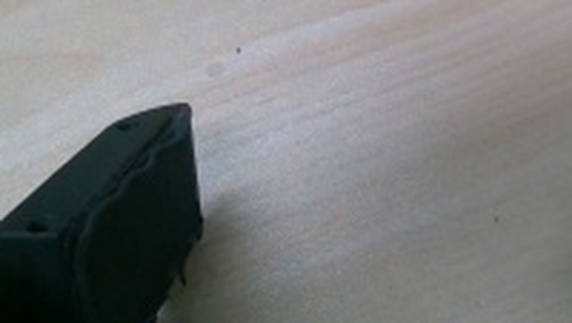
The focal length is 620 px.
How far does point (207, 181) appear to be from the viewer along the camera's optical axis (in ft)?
0.375

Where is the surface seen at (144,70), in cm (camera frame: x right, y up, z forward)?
(-2.7, 1.8, 12.5)

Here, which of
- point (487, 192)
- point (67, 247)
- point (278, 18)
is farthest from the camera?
point (278, 18)

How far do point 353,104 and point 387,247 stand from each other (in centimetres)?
2.8

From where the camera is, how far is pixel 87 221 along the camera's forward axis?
0.065 m

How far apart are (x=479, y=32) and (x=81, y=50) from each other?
3.09 inches

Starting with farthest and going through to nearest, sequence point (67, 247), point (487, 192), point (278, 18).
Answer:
point (278, 18)
point (487, 192)
point (67, 247)

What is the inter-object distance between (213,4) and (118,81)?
2.4cm

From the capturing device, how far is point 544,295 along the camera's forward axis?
9.7 cm

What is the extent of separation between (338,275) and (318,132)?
26mm

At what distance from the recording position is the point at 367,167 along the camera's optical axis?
0.362 ft

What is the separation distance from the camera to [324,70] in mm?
119

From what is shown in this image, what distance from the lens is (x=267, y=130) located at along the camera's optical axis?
0.381 ft

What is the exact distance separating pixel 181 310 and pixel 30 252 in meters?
0.047

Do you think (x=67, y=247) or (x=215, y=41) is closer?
(x=67, y=247)

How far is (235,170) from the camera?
114 millimetres

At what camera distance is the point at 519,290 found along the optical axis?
98mm

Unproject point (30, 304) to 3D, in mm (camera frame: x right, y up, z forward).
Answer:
(-24, -13, 64)

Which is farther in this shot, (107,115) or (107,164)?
(107,115)

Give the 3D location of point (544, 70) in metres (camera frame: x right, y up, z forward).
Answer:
(0.050, 0.017, 0.112)

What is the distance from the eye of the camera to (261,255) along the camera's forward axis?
10.7 cm

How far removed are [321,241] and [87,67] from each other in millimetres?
58
